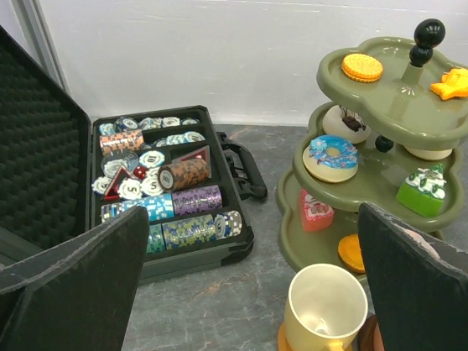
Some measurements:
**Question:** Determine the physical width of the green cake.
**Answer:** About 4.4 cm

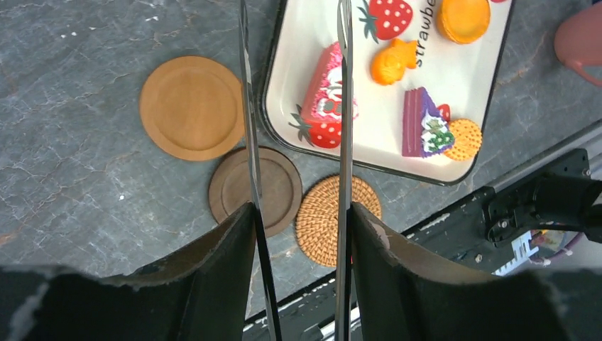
**Question:** Determine the physical width of the orange fish.
**Answer:** About 3.1 cm

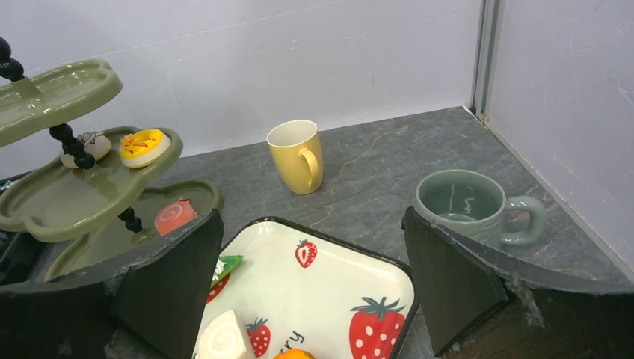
**Question:** Determine the physical width of the yellow tart.
**Answer:** About 6.5 cm

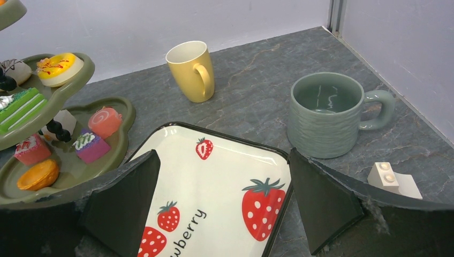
**Question:** Determine the physical width of the yellow mug.
**Answer:** About 7.6 cm

